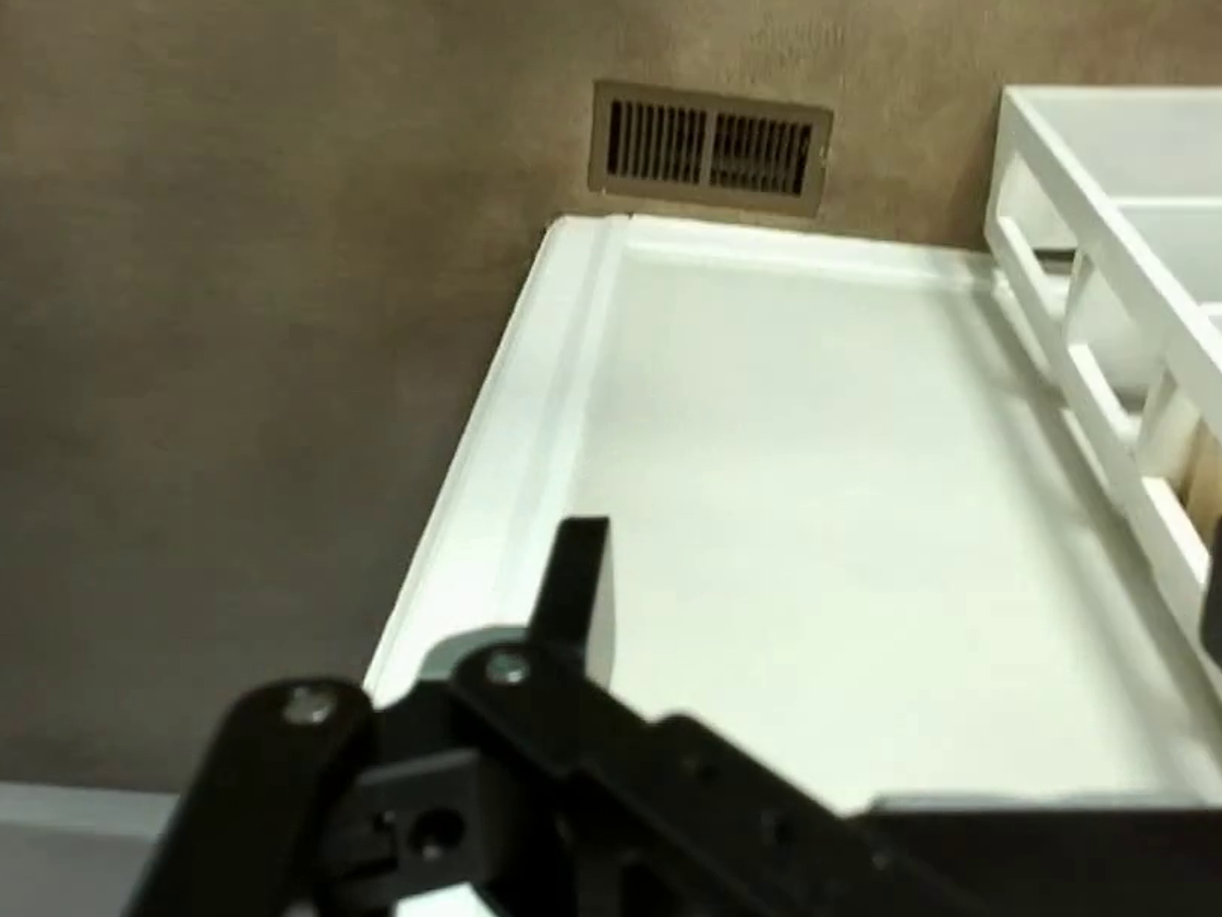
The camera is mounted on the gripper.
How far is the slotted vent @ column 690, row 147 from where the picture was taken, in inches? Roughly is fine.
The camera is 53 inches from the slotted vent @ column 690, row 147.
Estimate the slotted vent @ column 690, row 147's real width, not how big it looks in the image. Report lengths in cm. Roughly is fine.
roughly 13 centimeters
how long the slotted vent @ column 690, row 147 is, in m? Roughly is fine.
It comes to about 0.28 meters.
